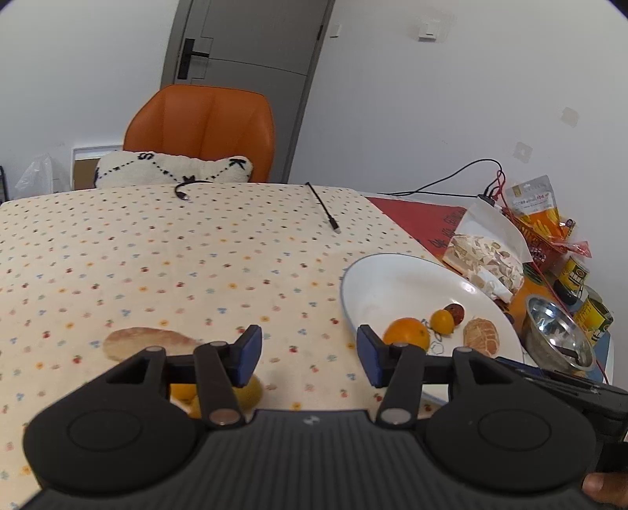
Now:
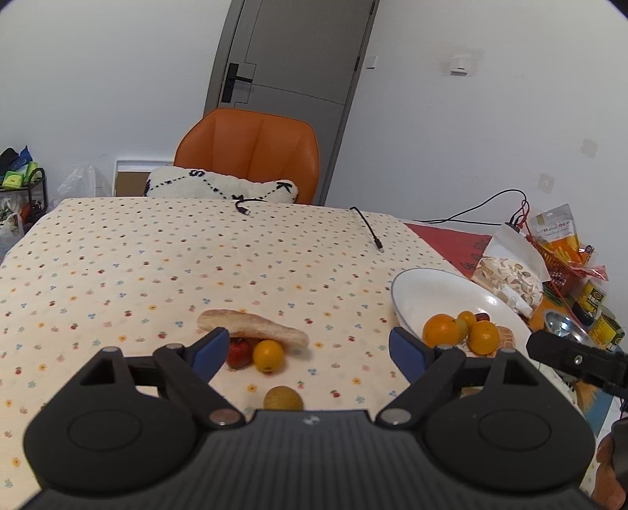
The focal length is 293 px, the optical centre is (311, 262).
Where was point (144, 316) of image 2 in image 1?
[61, 337]
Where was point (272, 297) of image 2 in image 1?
[201, 301]
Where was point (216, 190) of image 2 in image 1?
[166, 173]
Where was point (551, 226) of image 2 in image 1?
[528, 198]
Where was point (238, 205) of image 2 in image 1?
[177, 189]
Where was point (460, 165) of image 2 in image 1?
[429, 133]
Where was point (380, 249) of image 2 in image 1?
[336, 230]
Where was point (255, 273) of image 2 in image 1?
[185, 271]
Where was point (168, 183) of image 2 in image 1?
[116, 169]
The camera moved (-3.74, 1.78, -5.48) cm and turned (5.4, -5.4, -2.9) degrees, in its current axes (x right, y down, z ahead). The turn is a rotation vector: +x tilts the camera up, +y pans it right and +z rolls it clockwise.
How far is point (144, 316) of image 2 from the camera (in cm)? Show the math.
Match in image 1: (61, 337)
Lens distortion: too large to triangulate
Depth ≈ 23.4 cm
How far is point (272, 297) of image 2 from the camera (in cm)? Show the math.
Match in image 1: (201, 301)
Lens distortion: too large to triangulate
Depth ≈ 30.7 cm
